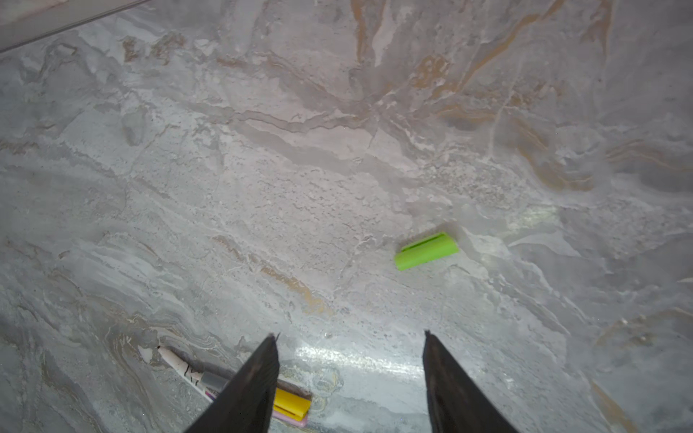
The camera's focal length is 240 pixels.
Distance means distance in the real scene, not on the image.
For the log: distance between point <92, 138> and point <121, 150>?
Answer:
Best guess: 0.041 meters.
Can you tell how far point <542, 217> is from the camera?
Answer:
Roughly 0.151 meters from the viewpoint.
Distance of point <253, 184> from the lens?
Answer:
The camera is 0.202 meters from point <253, 184>.
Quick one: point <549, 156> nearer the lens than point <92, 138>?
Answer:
yes
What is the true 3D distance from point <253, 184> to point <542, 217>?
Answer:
I'd say 0.207 meters.
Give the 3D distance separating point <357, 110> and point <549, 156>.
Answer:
Roughly 0.123 meters.
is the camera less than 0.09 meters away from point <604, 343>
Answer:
no
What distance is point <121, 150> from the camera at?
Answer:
About 0.237 meters.
